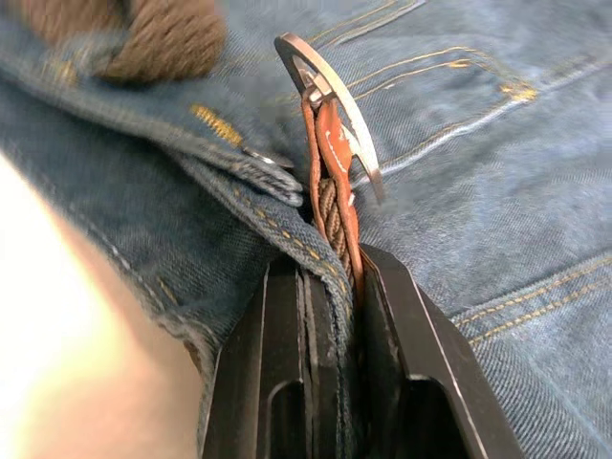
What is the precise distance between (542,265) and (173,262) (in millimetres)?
115

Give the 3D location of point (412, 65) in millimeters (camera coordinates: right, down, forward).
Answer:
(47, -70, 163)

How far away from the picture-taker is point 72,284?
0.373 ft

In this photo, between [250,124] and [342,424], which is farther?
[250,124]

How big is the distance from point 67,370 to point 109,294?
2.3cm

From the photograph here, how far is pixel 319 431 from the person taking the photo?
60 millimetres

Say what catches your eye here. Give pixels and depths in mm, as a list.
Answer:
- silver metal buckle [360,124]: 98 mm

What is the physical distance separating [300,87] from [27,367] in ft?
0.354

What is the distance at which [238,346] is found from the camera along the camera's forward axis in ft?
0.205

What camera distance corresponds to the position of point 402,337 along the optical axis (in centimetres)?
6.2

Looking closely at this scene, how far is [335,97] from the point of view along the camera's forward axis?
9.5 cm

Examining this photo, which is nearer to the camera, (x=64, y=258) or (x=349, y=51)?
(x=64, y=258)

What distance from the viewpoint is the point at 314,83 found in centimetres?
9.6

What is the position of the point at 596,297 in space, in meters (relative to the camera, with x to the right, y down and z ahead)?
(0.096, 0.023, 0.123)

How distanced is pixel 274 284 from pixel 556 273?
0.337 feet

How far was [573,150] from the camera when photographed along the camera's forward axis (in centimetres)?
15.7

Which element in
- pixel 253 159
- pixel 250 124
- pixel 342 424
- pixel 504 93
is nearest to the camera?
pixel 342 424

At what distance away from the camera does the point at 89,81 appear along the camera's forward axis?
11.4 cm
